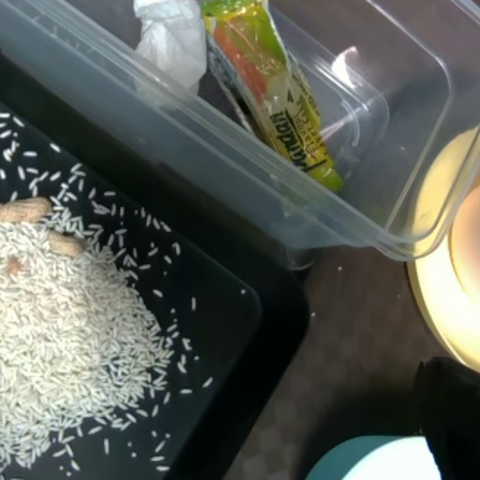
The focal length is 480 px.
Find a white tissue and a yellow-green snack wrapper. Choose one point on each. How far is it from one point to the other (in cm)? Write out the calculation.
White tissue: at (172, 46), depth ≈ 25.4 cm
Yellow-green snack wrapper: at (253, 66), depth ≈ 27.8 cm
Offset across the image ≈ 4.6 cm
Depth offset = 27.8 - 25.4 = 2.4 cm
Straight-line distance = √(offset across the image² + depth offset²) = √(4.6² + 2.4²) = 5.2 cm
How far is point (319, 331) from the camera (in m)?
0.287
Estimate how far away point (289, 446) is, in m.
0.270
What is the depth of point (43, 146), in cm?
25.9
